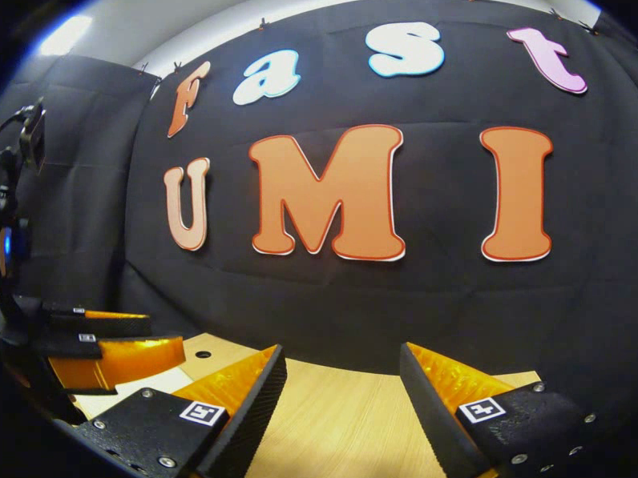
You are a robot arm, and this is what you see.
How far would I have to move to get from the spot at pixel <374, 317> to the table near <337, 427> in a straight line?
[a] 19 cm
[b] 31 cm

b

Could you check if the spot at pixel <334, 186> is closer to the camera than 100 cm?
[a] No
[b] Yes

b

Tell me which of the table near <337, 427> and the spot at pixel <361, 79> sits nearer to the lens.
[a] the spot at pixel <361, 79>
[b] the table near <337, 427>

b

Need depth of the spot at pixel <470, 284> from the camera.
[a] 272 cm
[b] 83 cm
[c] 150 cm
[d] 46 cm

d

